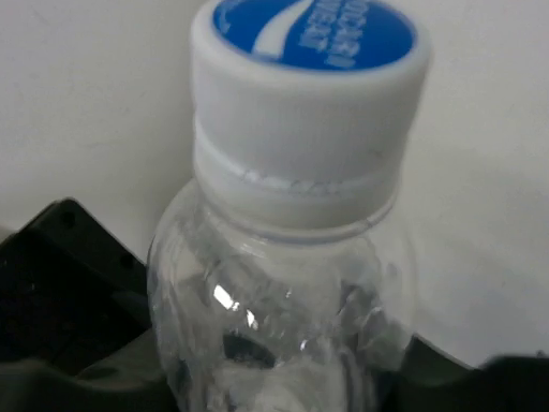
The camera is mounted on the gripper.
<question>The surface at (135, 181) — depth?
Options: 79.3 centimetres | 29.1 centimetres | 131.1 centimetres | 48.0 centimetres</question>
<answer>79.3 centimetres</answer>
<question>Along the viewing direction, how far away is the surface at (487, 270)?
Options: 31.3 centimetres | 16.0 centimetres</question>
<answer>31.3 centimetres</answer>
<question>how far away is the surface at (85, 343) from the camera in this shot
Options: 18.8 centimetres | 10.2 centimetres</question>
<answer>18.8 centimetres</answer>
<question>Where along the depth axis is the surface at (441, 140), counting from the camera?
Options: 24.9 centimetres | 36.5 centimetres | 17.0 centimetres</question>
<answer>36.5 centimetres</answer>
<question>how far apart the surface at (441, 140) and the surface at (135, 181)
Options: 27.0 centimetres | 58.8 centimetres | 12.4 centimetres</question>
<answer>58.8 centimetres</answer>
